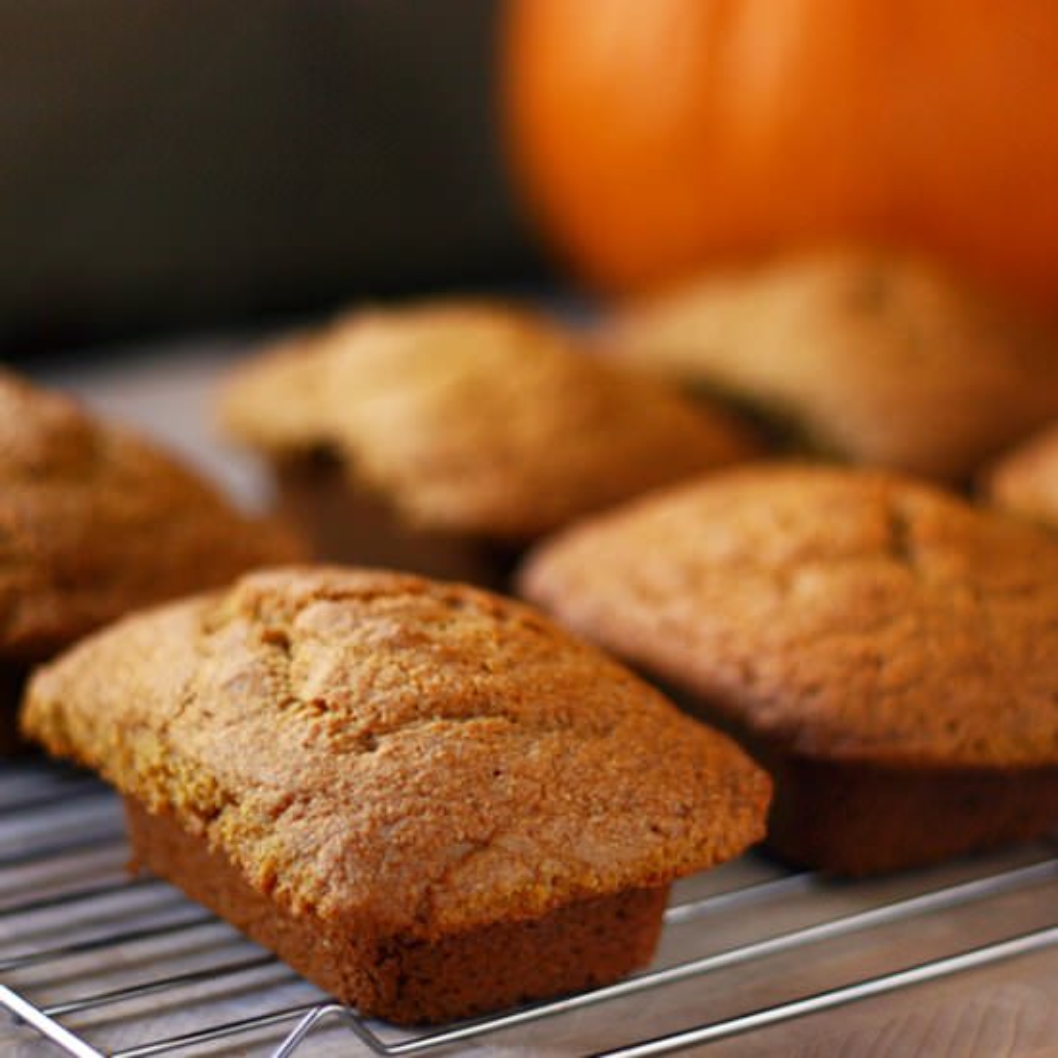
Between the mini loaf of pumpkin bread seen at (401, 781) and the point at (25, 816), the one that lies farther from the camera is the point at (25, 816).
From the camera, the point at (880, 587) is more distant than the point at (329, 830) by 6.7 centimeters.
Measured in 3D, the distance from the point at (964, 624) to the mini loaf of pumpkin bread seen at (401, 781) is 10.8 centimeters.
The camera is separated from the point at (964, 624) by 42.8 centimeters.
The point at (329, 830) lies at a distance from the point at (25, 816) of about 9.3 centimeters.
